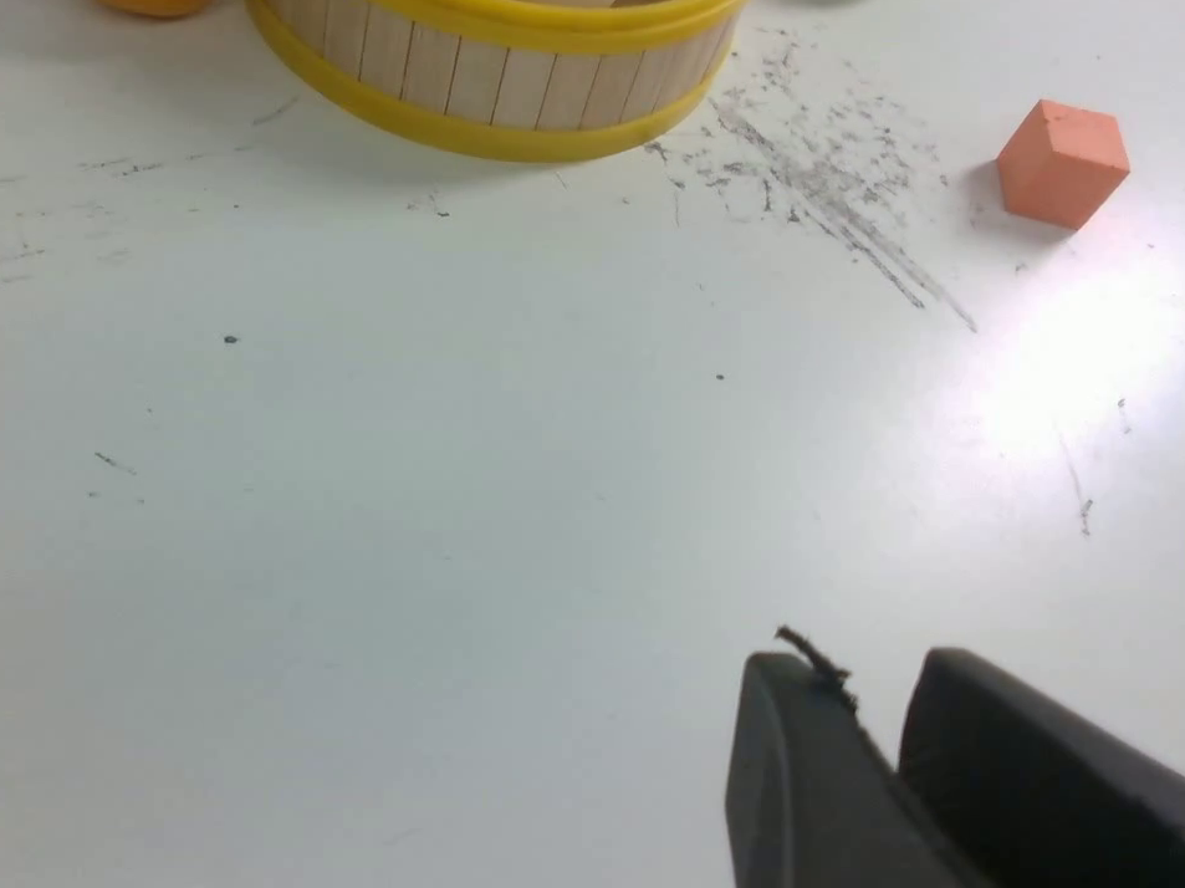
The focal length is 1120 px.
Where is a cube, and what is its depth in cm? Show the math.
Location: (1061, 162)
Endpoints: (1048, 221), (1078, 108)
Span in the image = √((1078 - 1048)² + (221 - 108)²) = 117 px
Physical span ≈ 4.8 cm
Distance from the camera = focal length × physical span / span in the image = 1120 × 4.8 / 117 = 45.9 cm
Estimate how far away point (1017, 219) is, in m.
0.489
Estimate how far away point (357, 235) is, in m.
0.422
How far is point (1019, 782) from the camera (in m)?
0.096
